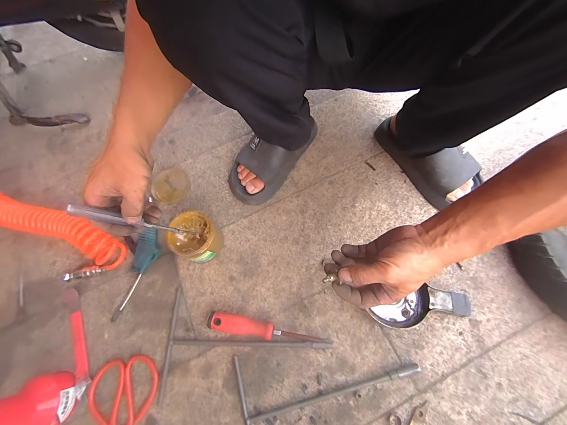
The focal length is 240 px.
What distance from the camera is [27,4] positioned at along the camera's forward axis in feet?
1.64

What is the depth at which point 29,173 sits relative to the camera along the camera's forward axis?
57.9cm

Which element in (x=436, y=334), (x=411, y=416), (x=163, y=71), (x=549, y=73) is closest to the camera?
(x=549, y=73)

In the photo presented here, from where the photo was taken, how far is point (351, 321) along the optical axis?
1.368 feet

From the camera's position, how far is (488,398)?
0.36 metres

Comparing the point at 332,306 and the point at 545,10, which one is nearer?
the point at 545,10

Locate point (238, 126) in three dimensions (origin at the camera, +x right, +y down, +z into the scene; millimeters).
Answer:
(-114, -216, 604)

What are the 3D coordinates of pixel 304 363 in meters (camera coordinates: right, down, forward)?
(0.034, 0.251, 0.398)

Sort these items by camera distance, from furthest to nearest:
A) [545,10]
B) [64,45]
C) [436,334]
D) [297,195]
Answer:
[64,45] → [297,195] → [436,334] → [545,10]

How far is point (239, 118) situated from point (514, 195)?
0.55 meters

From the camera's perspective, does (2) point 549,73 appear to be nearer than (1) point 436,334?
Yes

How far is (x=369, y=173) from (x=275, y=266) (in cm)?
28.5

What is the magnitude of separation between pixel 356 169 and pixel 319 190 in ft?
0.31

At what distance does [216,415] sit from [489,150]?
0.73 m

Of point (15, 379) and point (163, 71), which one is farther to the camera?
point (15, 379)

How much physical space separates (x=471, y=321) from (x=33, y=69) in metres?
1.30

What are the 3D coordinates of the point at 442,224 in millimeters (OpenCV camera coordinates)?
(175, 13, 264)

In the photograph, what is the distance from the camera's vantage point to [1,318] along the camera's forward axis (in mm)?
449

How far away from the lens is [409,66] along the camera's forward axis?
0.32m

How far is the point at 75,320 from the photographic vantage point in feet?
1.46

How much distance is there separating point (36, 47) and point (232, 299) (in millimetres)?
1044

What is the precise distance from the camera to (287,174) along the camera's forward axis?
532mm

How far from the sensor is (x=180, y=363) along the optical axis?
1.336 feet
